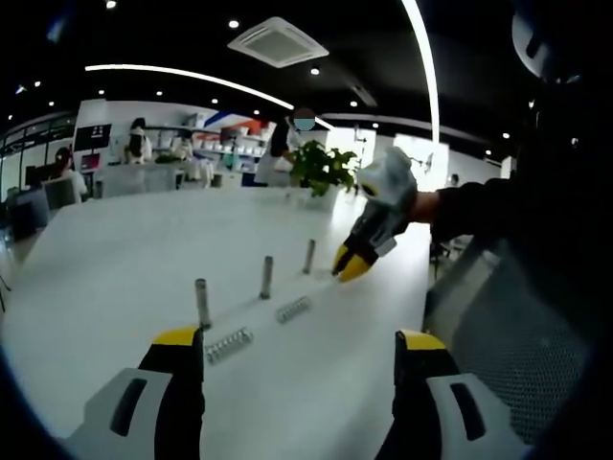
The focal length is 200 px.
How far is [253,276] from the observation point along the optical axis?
31.2 cm

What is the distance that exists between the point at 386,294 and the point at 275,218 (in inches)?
18.21

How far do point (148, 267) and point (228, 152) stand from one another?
4.77 m

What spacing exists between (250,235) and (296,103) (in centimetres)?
494.9

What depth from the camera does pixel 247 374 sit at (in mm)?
148

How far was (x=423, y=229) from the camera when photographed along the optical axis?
1.01 m

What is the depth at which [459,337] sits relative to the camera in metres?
0.18

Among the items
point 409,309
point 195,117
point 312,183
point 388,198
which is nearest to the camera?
point 388,198

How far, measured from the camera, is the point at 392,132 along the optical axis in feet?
13.62

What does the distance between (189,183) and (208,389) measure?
292.8cm

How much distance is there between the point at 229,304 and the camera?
23.6cm

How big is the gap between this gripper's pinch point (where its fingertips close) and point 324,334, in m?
0.11

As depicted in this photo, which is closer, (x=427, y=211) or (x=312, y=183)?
(x=427, y=211)

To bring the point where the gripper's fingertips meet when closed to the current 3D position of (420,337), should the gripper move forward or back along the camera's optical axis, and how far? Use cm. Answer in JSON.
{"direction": "back", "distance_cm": 3.0}

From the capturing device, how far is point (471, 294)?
0.705 feet

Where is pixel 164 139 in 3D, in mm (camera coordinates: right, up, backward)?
(-2943, 2087, -3164)

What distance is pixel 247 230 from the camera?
0.52 metres

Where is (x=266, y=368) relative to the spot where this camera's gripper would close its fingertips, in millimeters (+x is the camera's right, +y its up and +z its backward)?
(-38, -63, -43)

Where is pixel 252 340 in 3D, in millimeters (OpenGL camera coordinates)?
(-54, -107, -189)

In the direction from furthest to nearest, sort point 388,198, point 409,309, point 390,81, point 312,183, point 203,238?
point 390,81 > point 312,183 > point 203,238 > point 409,309 > point 388,198

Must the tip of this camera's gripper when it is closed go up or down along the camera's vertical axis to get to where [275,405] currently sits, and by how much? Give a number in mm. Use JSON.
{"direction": "down", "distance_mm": 77}

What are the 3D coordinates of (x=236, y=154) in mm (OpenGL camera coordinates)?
(-1583, 1958, -4296)

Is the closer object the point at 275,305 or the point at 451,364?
the point at 451,364

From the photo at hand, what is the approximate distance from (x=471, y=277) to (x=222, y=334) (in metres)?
0.36

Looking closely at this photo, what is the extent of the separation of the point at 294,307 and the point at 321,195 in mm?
715

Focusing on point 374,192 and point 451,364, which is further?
point 374,192

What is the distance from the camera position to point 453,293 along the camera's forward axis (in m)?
0.27
